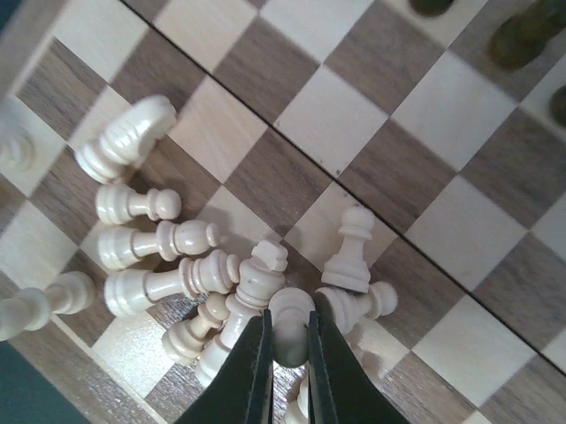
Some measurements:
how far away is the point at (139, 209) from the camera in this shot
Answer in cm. About 12.5 cm.
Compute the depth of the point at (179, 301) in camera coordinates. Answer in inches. Its depth is about 5.3 in.
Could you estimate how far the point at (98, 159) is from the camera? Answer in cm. Depth: 12.2 cm.
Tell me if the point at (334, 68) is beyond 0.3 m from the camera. No.
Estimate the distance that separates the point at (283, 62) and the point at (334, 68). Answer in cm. Straight line: 1.9 cm.
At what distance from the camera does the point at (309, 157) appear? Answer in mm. The depth is 125 mm.
